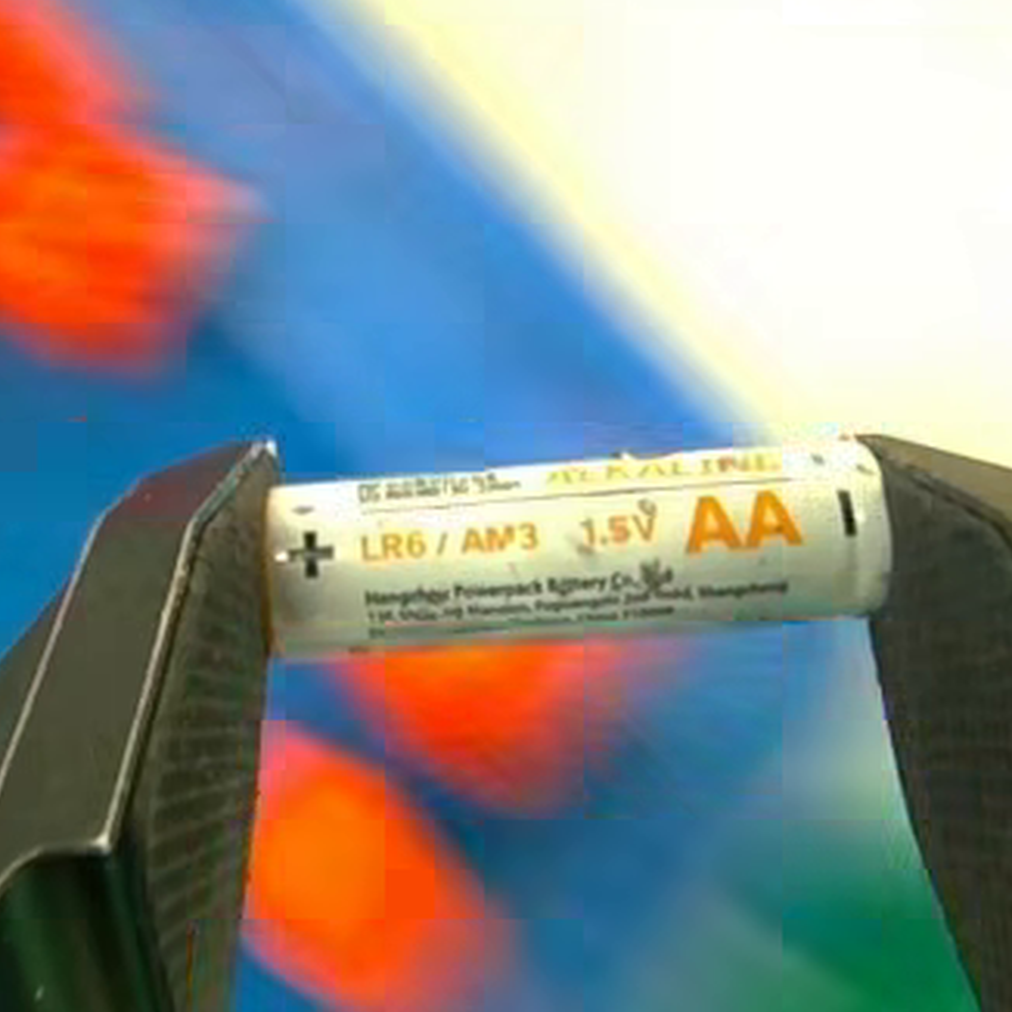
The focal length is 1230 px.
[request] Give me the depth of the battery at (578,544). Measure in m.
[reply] 0.092 metres or so.
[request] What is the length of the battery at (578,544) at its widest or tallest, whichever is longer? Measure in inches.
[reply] Around 1.8 inches, longest side.
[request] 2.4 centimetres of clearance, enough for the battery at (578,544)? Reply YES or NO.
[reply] YES.
